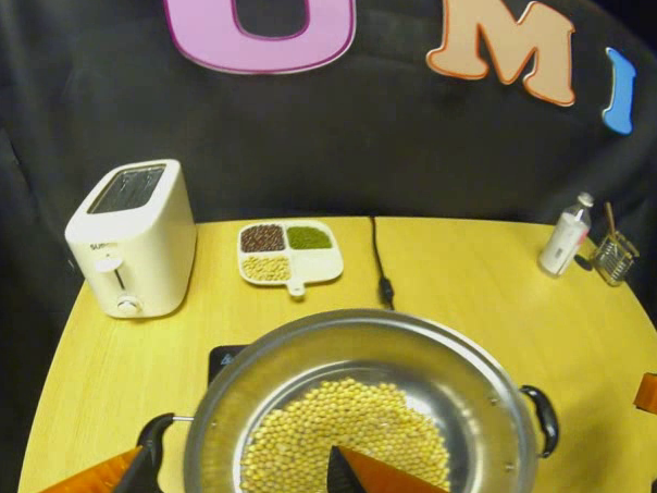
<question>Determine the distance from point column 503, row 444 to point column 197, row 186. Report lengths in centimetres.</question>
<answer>56.8</answer>
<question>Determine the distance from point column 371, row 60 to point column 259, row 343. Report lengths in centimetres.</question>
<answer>46.3</answer>
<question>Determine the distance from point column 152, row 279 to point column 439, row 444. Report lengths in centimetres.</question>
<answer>36.3</answer>
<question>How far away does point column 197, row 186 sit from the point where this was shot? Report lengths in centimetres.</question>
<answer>53.9</answer>
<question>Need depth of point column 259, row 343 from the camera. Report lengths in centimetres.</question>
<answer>25.6</answer>
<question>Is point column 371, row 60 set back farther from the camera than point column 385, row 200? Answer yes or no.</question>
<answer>No.</answer>
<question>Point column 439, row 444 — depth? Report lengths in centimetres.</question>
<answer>25.7</answer>
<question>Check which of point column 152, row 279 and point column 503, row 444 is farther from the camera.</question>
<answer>point column 152, row 279</answer>
